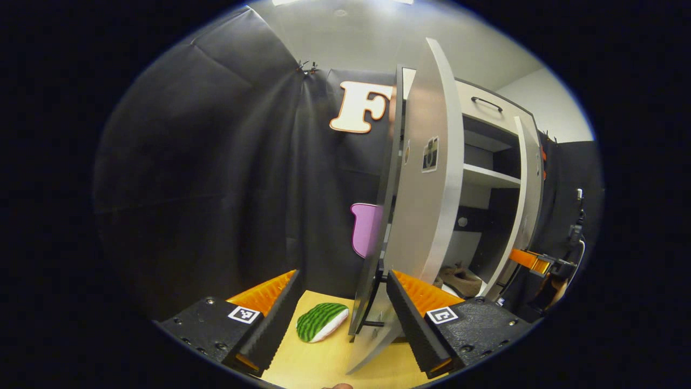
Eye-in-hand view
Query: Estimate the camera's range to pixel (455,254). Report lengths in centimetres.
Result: 61.5 cm
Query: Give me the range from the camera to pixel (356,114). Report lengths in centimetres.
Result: 64.2 cm
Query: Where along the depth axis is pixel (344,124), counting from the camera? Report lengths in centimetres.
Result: 65.4 cm
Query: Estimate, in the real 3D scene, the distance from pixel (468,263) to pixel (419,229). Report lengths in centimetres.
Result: 74.3 cm
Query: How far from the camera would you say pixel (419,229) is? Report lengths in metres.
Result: 0.162 m
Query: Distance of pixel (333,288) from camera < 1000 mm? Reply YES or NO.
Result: YES
